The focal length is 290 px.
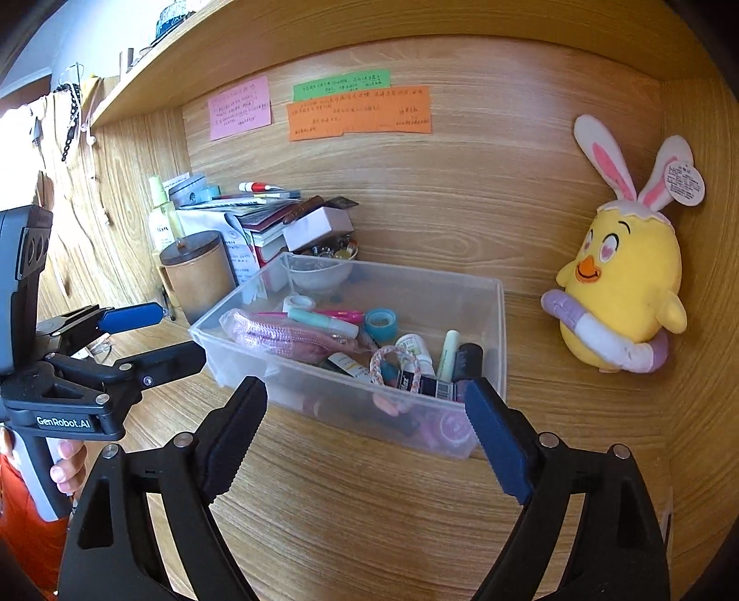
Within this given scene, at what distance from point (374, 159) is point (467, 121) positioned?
0.133 m

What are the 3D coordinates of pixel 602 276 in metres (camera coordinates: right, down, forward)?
(0.218, -0.028, 0.192)

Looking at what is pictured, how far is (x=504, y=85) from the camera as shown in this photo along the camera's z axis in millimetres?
225

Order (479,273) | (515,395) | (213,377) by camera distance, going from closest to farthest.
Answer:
(515,395) → (213,377) → (479,273)

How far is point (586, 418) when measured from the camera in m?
0.192

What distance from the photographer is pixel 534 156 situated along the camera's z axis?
0.856 feet

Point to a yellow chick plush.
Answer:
(623, 286)

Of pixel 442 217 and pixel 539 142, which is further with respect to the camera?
pixel 442 217

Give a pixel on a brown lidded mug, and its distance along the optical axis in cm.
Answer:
[199,272], 30.7 cm

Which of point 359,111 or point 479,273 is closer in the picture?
point 359,111

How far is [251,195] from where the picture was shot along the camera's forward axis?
378 millimetres

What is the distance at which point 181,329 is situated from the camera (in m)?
0.357

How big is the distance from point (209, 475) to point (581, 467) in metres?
0.102

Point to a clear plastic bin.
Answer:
[501, 323]

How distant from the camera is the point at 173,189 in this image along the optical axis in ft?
1.203

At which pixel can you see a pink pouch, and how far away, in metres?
(286, 337), 0.212 metres

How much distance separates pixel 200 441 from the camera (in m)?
0.066

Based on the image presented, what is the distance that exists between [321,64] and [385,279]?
31.2 centimetres

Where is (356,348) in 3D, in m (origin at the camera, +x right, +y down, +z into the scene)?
(-0.007, 0.038, 0.264)

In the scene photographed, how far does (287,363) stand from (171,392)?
188mm

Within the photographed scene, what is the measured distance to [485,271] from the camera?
370 millimetres
